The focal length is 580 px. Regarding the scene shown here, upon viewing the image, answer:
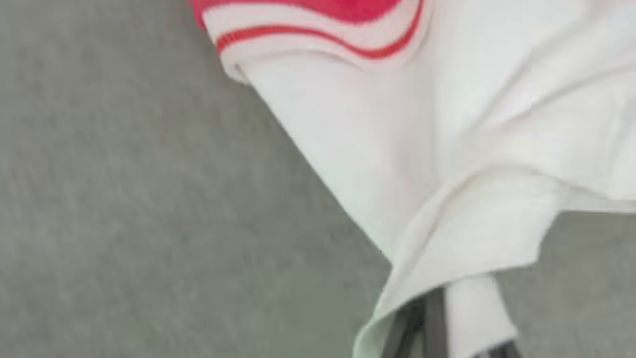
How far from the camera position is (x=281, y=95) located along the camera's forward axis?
0.159 m

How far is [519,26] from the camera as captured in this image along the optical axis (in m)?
0.138

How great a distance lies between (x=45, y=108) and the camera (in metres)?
0.189

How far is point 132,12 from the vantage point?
19.1cm

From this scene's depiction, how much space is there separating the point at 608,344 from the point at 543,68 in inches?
3.12

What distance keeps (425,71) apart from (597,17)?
47mm

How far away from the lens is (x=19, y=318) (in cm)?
17.8

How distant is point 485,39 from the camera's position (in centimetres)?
13.8

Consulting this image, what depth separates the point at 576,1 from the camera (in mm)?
140

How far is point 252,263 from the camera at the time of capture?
16.8cm

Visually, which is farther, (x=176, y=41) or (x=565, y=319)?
(x=176, y=41)

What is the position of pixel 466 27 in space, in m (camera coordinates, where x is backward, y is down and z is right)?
(-0.141, -0.038, 0.036)

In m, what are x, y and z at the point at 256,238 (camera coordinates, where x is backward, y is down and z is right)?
(-0.169, 0.017, -0.017)

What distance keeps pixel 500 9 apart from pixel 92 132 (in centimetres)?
12.1
